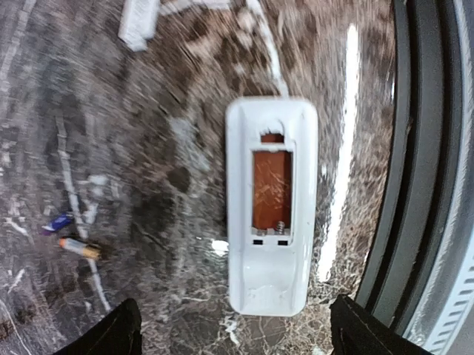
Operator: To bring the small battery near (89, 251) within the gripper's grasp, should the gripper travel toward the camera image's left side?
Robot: yes
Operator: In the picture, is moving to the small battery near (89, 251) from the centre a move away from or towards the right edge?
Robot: away from
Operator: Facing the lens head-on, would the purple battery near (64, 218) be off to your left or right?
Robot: right
